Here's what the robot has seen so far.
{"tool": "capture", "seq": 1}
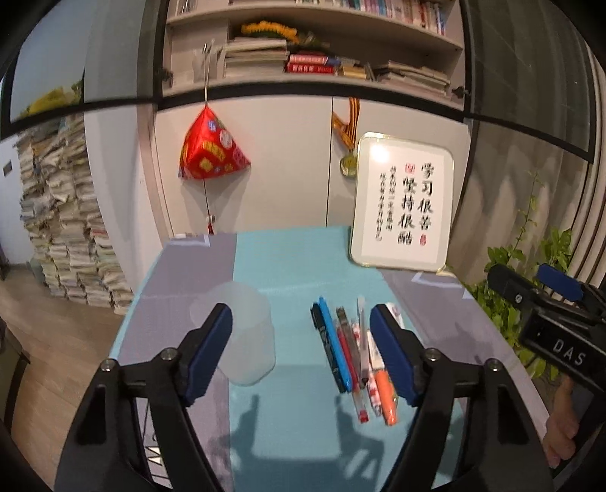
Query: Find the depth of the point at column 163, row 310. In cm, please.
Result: 29.9 centimetres.
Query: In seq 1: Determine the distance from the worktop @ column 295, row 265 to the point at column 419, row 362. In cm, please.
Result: 34.5 centimetres.
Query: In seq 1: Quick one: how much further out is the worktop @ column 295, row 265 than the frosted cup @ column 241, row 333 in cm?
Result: 23.6 centimetres.
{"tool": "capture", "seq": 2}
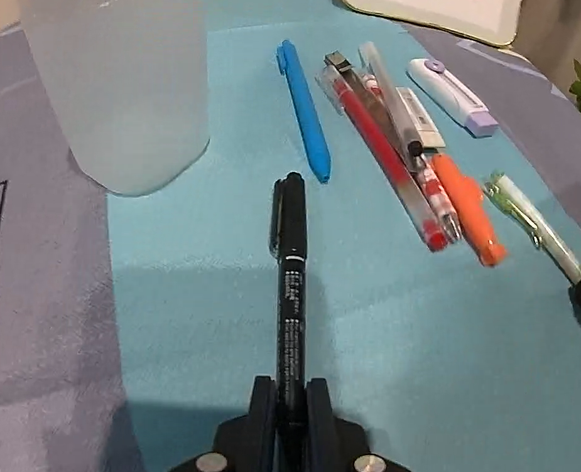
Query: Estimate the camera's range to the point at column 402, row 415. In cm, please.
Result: 12.2 centimetres.
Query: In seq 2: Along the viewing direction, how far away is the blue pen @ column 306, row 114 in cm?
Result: 20.5 centimetres.
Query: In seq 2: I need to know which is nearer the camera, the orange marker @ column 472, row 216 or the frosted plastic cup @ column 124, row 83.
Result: The frosted plastic cup.
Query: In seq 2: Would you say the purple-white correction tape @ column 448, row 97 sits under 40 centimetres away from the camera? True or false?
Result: True.
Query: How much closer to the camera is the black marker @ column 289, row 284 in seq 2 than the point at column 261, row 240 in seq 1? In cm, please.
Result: 33.8 centimetres.
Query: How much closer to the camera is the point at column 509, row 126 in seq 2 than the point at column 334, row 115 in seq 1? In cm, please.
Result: 32.5 centimetres.
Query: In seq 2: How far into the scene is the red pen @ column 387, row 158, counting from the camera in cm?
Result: 19.0 centimetres.
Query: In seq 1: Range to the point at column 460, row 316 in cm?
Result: 29.8 centimetres.
